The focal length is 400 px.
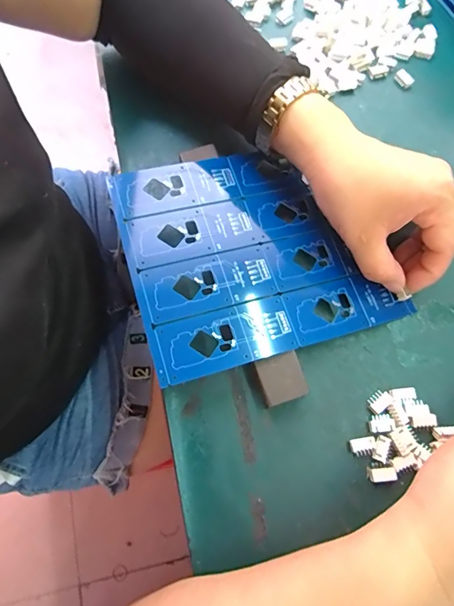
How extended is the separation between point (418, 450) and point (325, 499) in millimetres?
67

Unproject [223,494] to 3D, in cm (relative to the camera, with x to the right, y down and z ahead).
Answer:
(-0.2, 12.0, 24.8)

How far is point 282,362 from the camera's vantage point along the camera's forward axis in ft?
0.853

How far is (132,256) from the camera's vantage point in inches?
10.62

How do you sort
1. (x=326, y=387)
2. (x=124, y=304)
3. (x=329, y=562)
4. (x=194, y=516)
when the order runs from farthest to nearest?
(x=124, y=304), (x=326, y=387), (x=194, y=516), (x=329, y=562)

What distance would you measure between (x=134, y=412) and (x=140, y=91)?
0.983 feet

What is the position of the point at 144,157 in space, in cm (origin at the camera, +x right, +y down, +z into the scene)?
(-7.3, -12.7, 34.7)

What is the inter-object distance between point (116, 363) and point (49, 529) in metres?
0.820

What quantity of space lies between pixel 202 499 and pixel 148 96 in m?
0.319

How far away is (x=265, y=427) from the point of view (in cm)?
26.3

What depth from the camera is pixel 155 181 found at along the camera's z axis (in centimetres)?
29.5

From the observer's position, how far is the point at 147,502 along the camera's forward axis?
0.998 m

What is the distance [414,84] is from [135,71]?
0.819ft

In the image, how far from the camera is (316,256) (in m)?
0.292

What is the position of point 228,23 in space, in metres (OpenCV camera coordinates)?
(0.001, -0.194, 0.275)

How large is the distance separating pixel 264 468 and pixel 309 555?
0.062 m

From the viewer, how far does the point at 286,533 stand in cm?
24.0

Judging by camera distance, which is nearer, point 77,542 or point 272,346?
point 272,346

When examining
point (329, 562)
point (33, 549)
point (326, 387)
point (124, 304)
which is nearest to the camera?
point (329, 562)

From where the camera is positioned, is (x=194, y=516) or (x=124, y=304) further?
(x=124, y=304)

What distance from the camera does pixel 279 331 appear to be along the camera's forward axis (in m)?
0.264

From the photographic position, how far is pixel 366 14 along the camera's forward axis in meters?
0.377

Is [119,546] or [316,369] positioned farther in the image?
[119,546]
